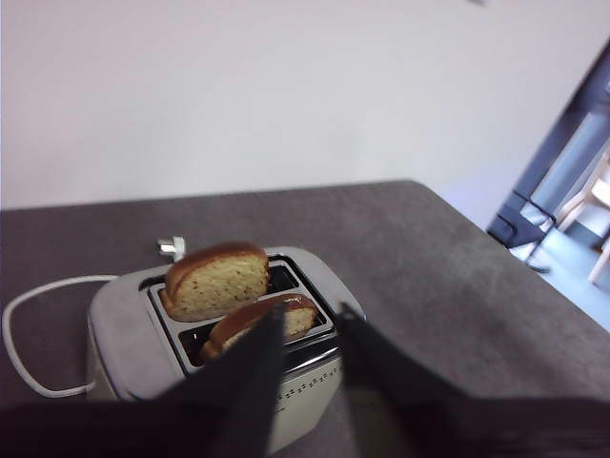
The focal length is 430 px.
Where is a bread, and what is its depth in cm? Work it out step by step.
Position in the image: (219, 279)
Endpoints: (162, 299), (267, 264)
Span in the image = √((267 - 162)² + (299 - 264)²) = 111 px
Physical span ≈ 10.4 cm
Distance = focal length × physical span / span in the image = 430 × 10.4 / 111 = 40.3 cm
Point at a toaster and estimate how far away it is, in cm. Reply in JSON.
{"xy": [143, 352], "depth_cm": 34.9}
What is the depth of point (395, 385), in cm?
8.3
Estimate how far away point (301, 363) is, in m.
0.388
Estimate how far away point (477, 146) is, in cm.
135.2
